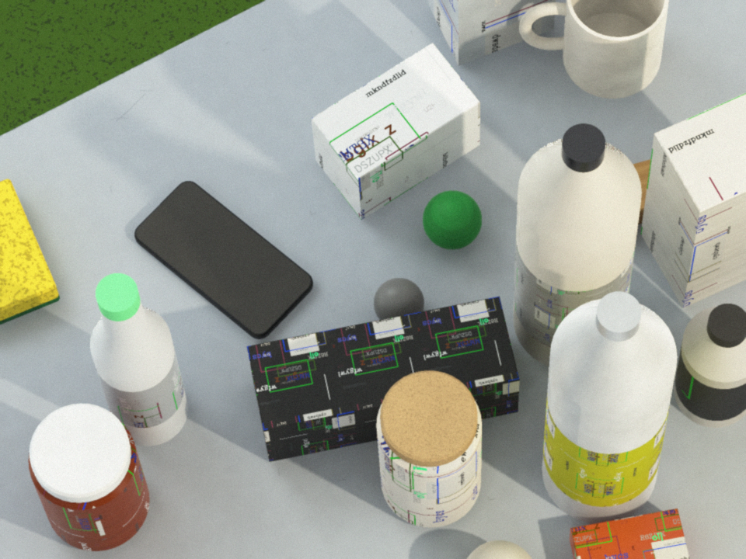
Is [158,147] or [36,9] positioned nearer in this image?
[158,147]

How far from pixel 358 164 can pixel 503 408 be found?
0.22 metres

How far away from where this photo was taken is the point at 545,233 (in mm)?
2033

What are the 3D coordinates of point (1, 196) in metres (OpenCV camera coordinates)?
(-0.296, -0.066, 2.290)

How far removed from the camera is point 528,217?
204.0 centimetres

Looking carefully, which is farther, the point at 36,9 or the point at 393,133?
the point at 36,9

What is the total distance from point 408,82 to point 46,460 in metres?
0.42

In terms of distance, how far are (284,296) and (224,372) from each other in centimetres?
7.7

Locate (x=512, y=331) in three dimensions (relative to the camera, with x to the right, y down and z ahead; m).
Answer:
(0.109, 0.041, 2.259)

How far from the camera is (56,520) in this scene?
7.050 ft

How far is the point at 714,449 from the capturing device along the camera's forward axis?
87.18 inches

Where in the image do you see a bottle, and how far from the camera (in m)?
(572, 232), 2.024 m

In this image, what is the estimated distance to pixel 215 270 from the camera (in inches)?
89.70

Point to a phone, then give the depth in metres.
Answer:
(224,259), 2.282 metres

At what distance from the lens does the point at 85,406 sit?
2113 millimetres

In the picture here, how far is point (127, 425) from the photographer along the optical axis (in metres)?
2.19

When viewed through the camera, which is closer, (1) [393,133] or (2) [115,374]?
(2) [115,374]

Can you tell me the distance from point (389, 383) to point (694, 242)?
251mm

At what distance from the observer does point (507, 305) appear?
7.441 ft
